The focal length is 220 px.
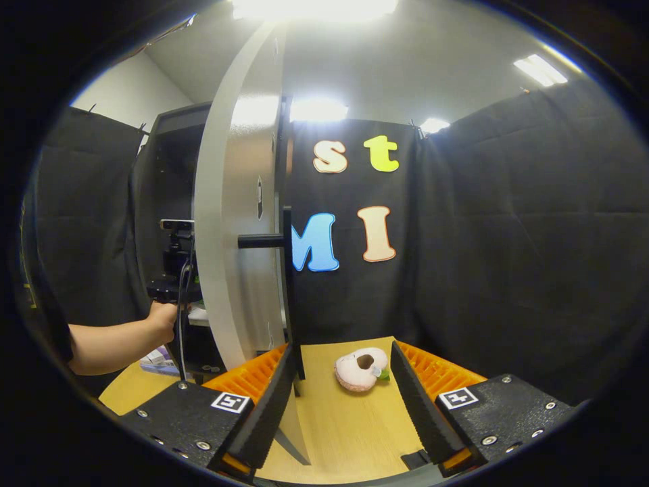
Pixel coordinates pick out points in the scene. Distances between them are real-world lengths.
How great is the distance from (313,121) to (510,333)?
56.70 inches

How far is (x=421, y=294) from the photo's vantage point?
0.889 m

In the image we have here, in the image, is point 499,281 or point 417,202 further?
point 417,202

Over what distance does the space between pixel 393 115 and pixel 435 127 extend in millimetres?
279

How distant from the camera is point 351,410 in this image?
1.316ft

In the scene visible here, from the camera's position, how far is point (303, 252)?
2.912 ft

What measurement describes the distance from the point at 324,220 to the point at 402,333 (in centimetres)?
71.7

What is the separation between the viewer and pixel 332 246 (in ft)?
3.048

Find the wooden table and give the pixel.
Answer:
(345,426)

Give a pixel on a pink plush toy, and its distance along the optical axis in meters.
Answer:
[360, 368], 0.510 meters

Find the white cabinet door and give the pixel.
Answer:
[238, 237]

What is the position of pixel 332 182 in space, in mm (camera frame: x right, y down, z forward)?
(37, -332, 994)

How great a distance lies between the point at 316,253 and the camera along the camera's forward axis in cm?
89.5

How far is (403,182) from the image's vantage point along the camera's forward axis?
1020mm

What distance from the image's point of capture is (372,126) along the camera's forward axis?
1.062 metres

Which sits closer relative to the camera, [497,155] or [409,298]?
[497,155]

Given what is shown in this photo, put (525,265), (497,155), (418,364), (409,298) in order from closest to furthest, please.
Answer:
(418,364) < (525,265) < (497,155) < (409,298)

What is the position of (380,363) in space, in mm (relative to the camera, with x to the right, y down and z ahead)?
(152, 382, 503)

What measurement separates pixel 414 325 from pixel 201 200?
3.459 ft

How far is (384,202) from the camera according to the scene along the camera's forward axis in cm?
99.6
